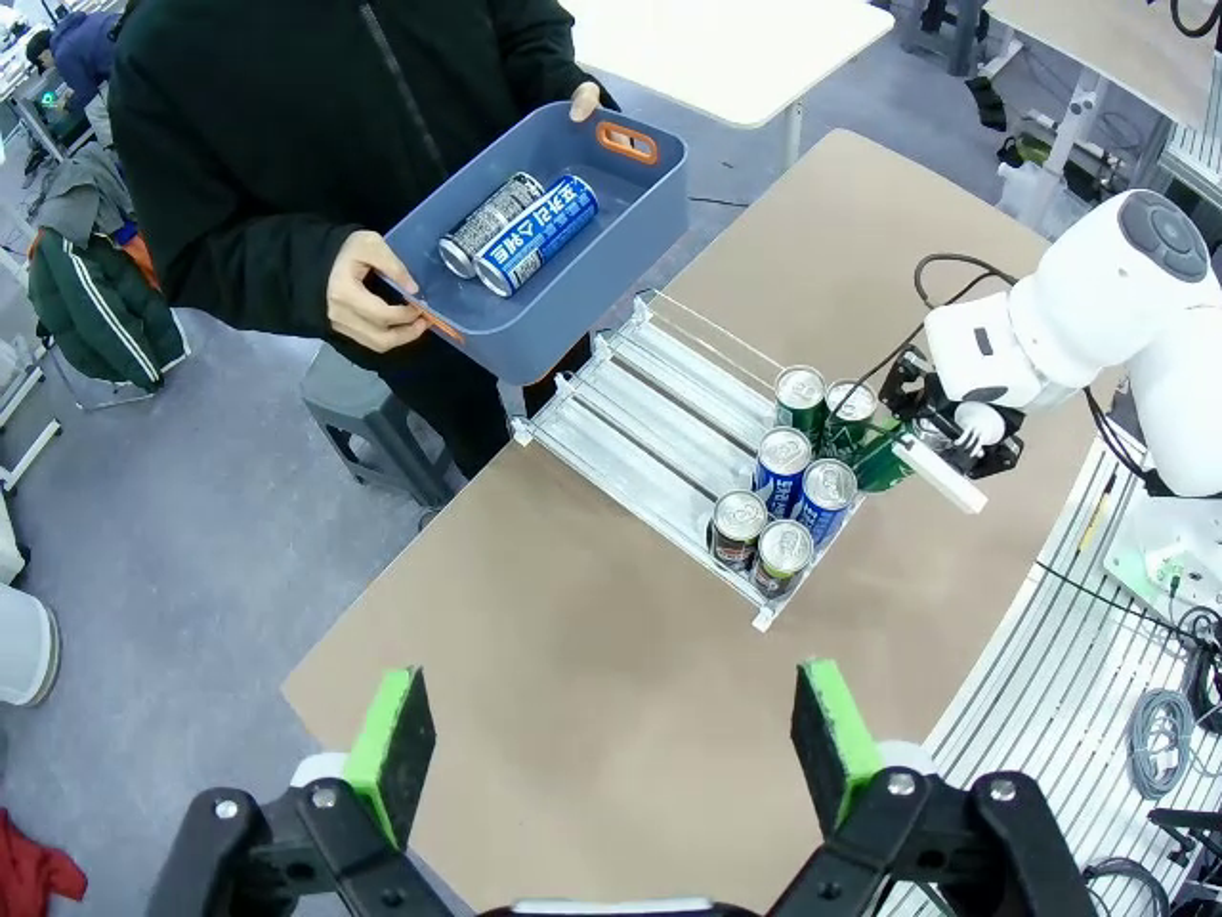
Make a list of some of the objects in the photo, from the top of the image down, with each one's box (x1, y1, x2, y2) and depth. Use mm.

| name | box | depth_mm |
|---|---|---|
| white table | [561, 0, 894, 168] | 1137 |
| dark green jacket | [109, 0, 588, 369] | 565 |
| white trash bin | [997, 162, 1090, 241] | 1995 |
| black beverage can | [437, 172, 544, 279] | 626 |
| blue beverage can | [475, 174, 598, 298] | 647 |
| dark green jacket | [29, 227, 187, 392] | 1600 |
| metal can rack | [514, 290, 838, 632] | 830 |
| gray plastic stool | [302, 344, 454, 506] | 1473 |
| blue beverage can | [752, 426, 811, 518] | 641 |
| blue beverage can | [796, 458, 857, 548] | 621 |
| black beverage can | [712, 491, 768, 571] | 638 |
| black beverage can | [750, 520, 815, 600] | 620 |

